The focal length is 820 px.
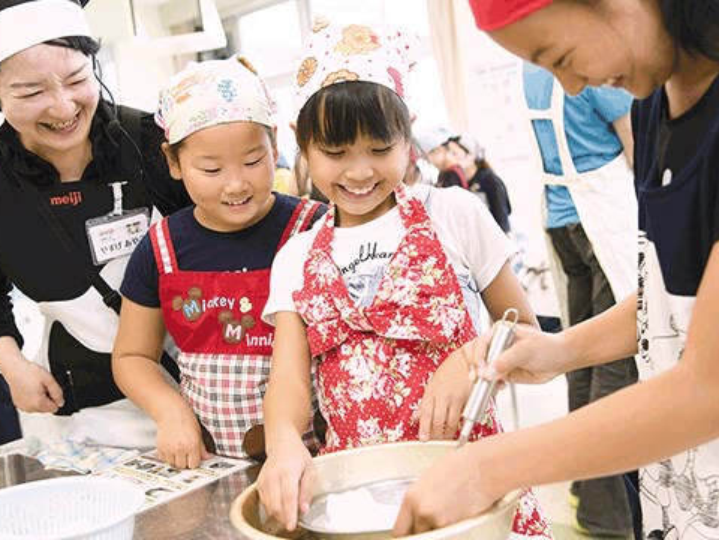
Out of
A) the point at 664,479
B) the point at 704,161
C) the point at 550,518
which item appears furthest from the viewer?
the point at 550,518

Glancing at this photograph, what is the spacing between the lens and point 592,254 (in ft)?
8.39

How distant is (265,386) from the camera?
123cm

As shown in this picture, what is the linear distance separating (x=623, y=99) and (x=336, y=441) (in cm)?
153

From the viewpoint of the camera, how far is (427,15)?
5302mm

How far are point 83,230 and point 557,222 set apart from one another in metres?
1.63

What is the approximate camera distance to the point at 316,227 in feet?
4.00

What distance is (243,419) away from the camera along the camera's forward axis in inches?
48.5

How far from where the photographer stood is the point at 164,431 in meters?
1.22

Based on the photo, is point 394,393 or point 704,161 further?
point 394,393

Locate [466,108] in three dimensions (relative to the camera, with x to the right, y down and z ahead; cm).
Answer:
(70, -105, 536)

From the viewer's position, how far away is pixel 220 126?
1200 mm

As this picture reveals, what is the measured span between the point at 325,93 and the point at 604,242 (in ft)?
5.02

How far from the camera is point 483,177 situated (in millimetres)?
4249

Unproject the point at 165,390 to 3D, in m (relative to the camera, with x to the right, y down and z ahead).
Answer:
(-0.30, 0.19, 1.27)

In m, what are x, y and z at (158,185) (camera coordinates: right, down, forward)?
(-0.36, -0.15, 1.46)

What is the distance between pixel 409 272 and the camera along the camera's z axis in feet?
3.63

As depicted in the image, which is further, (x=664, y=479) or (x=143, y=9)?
(x=143, y=9)

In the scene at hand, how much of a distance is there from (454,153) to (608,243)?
2011mm

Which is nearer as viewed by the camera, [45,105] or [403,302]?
[403,302]

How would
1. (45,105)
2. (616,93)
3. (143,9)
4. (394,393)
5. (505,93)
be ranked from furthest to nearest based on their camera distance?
(505,93), (143,9), (616,93), (45,105), (394,393)

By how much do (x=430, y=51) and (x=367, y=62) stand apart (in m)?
4.51

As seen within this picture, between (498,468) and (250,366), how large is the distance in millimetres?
620
